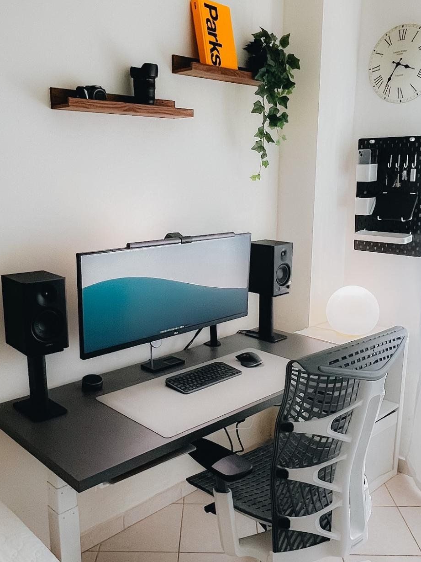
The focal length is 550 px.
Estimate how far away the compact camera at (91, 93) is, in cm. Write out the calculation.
Opposite edges: (76, 92), (107, 93)
Actual size ~ 10.0 cm
Apparent size = sqrt((107 - 76)**2 + (93 - 92)**2) = 31 px
Distance = focal length * actual size / apparent size = 550 * 10.0 / 31 = 177.4 cm
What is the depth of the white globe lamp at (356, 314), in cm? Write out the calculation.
Opposite edges: (326, 311), (379, 311)
Actual size ~ 23.8 cm
Apparent size = 379 - 326 = 53 px
Distance = focal length * actual size / apparent size = 550 * 23.8 / 53 = 247.0 cm
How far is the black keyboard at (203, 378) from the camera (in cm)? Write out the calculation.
Opposite edges: (169, 389), (234, 367)
Actual size ~ 24.2 cm
Apparent size = sqrt((234 - 169)**2 + (389 - 367)**2) = 69 px
Distance = focal length * actual size / apparent size = 550 * 24.2 / 69 = 192.9 cm
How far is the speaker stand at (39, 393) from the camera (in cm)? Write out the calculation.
Opposite edges: (40, 356), (40, 422)
Actual size ~ 20.2 cm
Apparent size = 422 - 356 = 66 px
Distance = focal length * actual size / apparent size = 550 * 20.2 / 66 = 168.3 cm
